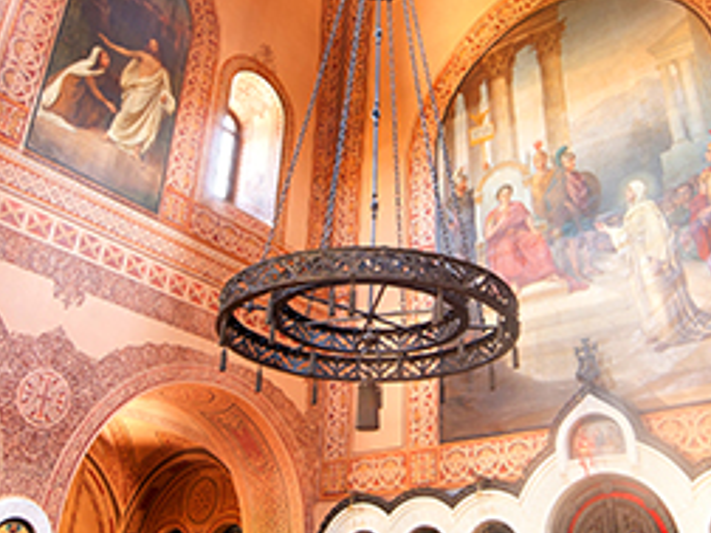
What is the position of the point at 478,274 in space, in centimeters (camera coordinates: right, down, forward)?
(88, 8, 517)

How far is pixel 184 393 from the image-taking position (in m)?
9.19

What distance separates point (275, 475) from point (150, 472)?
180 inches

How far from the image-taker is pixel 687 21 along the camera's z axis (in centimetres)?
960

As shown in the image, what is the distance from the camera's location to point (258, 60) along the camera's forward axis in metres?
11.2

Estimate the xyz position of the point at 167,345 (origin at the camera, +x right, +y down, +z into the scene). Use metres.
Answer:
(-2.17, 0.97, 8.61)

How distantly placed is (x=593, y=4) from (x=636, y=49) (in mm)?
1177

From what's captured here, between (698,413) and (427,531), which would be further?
(427,531)

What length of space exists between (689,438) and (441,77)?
6799 mm

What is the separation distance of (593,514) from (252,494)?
185 inches

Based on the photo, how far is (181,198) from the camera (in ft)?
31.0

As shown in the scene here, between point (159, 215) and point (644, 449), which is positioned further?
point (159, 215)

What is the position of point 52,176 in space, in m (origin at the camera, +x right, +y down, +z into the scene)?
(-3.23, -0.92, 8.15)

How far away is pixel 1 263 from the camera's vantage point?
7349mm

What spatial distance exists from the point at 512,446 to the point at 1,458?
18.3ft

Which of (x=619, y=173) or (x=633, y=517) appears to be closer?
(x=633, y=517)

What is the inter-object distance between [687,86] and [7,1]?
26.0ft

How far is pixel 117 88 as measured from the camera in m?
9.19

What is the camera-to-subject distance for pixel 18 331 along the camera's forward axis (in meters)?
7.28

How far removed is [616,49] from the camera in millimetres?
10094

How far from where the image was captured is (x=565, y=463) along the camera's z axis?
8.14 metres
